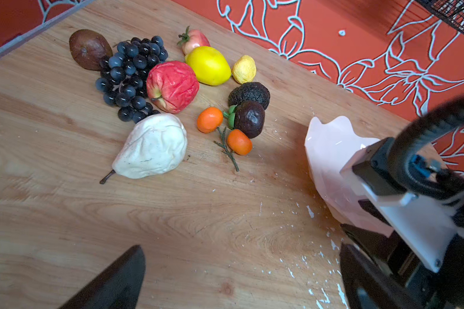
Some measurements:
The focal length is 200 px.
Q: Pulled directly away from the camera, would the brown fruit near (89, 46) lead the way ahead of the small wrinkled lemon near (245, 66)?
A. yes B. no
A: B. no
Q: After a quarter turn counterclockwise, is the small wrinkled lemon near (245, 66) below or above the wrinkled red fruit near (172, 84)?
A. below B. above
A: B. above
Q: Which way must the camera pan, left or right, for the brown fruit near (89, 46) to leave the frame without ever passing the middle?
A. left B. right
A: B. right
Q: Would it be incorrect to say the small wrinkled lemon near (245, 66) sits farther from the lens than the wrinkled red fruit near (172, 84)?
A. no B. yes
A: A. no
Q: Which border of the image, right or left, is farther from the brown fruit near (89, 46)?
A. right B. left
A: A. right
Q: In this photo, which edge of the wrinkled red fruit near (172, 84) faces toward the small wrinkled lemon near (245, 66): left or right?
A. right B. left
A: A. right
